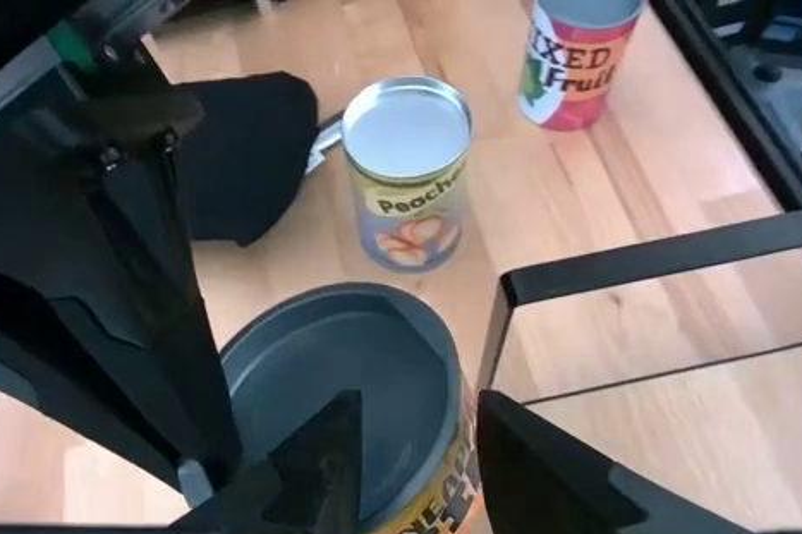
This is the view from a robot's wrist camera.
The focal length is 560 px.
[request] In a straight line, how far is the silvery-topped can at [407, 117] from the fingertips?
[reply] approximately 8.6 inches
[request] In the gripper's frame, where vertically is the black oven mitt at [244, 153] compared with the gripper's line of pointing?
[reply] 1.2 inches up
[request] Tell me the end-effector-frame translation to the blue-grey round lid at [354, 337].
[reply] 0.5 inches left, 0.2 inches up, 0.9 inches forward
[request] Camera distance of the black oven mitt at [244, 153]?
[reply] approximately 14.7 inches
[request] The black oven mitt at [244, 153] sideways from the fingers: how far?
[reply] 3.6 inches left
